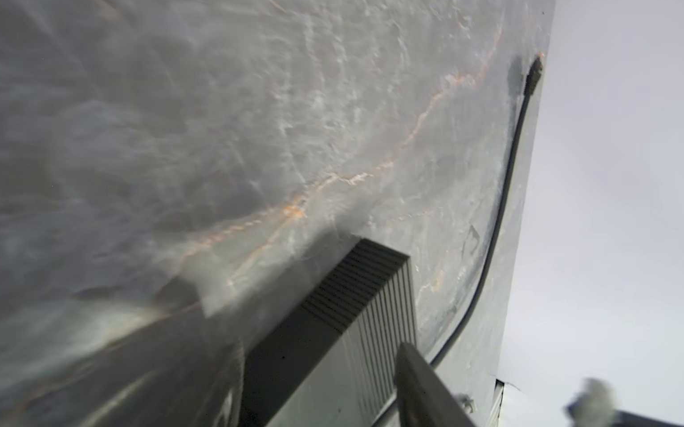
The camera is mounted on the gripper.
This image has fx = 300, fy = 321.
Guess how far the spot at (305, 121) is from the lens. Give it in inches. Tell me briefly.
Maybe 4.6 inches.
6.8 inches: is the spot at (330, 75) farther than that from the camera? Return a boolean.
false
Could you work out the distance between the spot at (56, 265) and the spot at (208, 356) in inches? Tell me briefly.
Somewhere around 2.2 inches.
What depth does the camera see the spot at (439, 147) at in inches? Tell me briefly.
Depth: 8.4 inches.
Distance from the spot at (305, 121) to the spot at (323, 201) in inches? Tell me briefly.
About 1.4 inches, straight-line.
